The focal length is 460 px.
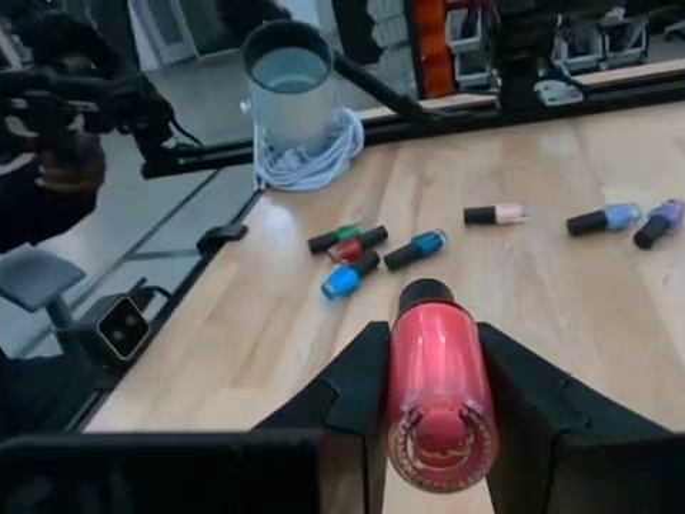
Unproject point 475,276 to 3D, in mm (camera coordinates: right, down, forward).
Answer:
(114, 16, 385)

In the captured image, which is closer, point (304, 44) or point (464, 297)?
point (464, 297)

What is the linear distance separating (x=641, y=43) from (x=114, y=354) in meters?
2.263

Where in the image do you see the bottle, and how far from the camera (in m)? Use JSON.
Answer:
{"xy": [435, 374], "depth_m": 0.073}

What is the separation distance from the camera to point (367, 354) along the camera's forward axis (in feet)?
0.280

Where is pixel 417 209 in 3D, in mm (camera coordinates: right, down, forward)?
(83, -53, 505)

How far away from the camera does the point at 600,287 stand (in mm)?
335

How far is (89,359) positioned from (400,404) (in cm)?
40.7

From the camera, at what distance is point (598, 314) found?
12.39 inches

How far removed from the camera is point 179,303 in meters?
0.468

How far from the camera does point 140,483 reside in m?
0.038

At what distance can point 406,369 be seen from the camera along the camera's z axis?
77 millimetres

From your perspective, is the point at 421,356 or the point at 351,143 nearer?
the point at 421,356

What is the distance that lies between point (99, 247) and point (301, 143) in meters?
2.527

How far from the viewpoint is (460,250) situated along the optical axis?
0.421 m

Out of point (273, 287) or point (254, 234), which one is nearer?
point (273, 287)

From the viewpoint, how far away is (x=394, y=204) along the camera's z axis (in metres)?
0.527

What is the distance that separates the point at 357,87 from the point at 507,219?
376 mm
